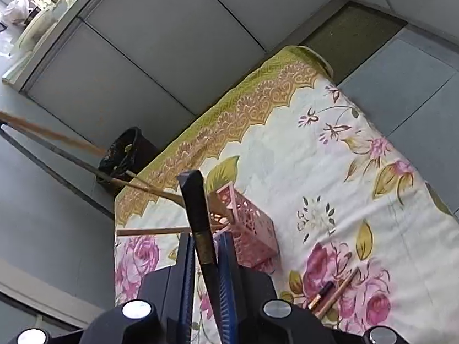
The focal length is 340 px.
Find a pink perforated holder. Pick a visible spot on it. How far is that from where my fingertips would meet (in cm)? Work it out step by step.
Where the fingertips would meet: at (208, 254), depth ≈ 12.9 cm
Pink perforated holder: at (252, 230), depth ≈ 43.2 cm
Ahead = object depth − fingertip depth = 43.2 − 12.9 = 30.3 cm
Right of the fingertips ≈ 6.0 cm
Down from the fingertips ≈ 5.3 cm
Straight-line distance = √(ahead² + right² + down²) = √(30.3² + 6.0² + 5.3²) = 31.3 cm
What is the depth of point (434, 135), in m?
0.676
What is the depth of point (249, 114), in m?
0.706
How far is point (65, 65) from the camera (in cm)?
120.3
